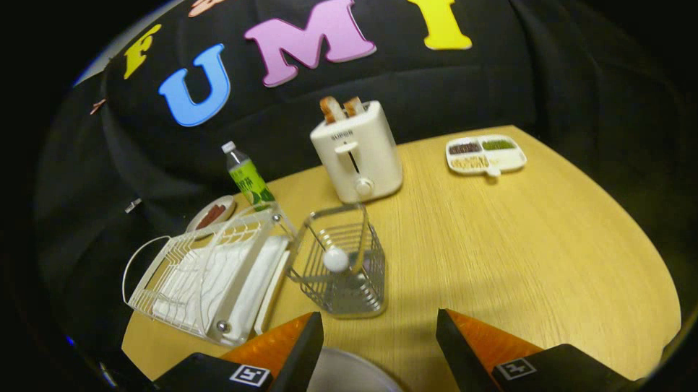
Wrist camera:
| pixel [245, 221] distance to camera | 15.5 inches |
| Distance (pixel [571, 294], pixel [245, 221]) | 19.2 inches |
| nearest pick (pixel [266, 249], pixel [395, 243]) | pixel [395, 243] |
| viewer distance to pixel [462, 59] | 21.6 inches |
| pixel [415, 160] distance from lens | 20.4 inches |
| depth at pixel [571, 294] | 5.3 inches |
